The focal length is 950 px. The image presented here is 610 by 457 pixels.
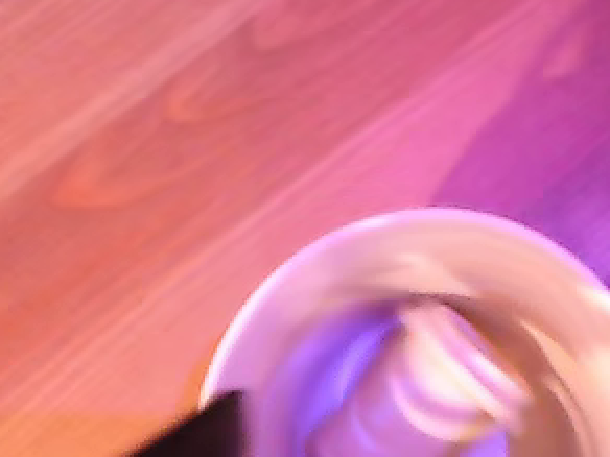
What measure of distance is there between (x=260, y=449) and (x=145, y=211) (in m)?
0.101

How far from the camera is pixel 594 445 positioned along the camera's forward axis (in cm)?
17.9

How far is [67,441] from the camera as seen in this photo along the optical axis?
9.86 inches

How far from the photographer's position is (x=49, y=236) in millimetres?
265

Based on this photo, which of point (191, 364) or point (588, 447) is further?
point (191, 364)

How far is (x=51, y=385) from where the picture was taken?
0.255m

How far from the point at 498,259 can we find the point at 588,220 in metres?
0.083

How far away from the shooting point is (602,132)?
0.252 m

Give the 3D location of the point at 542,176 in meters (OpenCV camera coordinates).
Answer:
(0.064, -0.014, 0.251)

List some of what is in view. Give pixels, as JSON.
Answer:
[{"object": "coffee capsule", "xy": [410, 410]}]

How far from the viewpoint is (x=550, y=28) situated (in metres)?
0.262

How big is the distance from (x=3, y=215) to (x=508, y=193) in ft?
0.448

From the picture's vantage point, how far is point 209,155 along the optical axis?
10.43 inches

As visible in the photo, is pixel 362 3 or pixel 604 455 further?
pixel 362 3

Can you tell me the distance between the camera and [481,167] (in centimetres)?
25.4

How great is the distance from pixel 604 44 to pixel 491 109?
0.123ft

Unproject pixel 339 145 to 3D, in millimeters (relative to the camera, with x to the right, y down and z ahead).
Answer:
(9, -23, 261)
